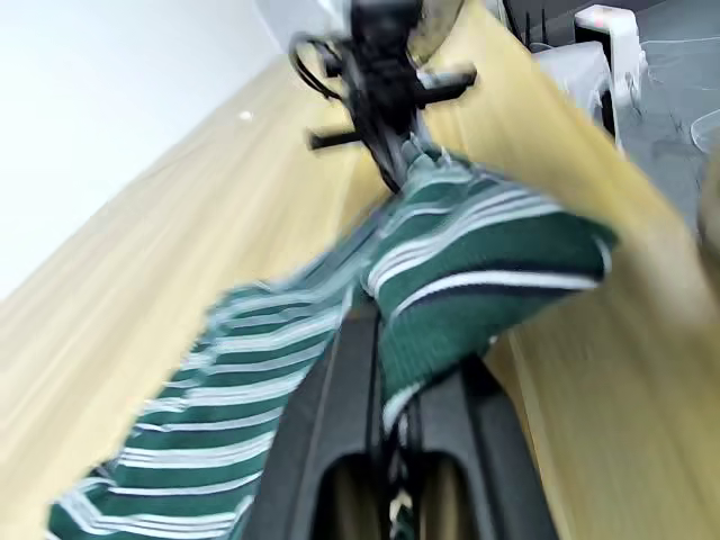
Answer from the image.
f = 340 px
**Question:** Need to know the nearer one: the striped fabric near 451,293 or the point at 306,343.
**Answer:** the striped fabric near 451,293

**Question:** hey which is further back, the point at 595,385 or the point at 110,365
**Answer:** the point at 110,365

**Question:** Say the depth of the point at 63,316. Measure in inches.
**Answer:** 17.9 inches

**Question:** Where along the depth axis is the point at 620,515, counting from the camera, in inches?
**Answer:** 4.5 inches

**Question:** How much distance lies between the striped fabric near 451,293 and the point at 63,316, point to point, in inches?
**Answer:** 22.7 inches

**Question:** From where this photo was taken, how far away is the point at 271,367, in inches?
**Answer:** 8.1 inches

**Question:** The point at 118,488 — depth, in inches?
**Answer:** 7.2 inches

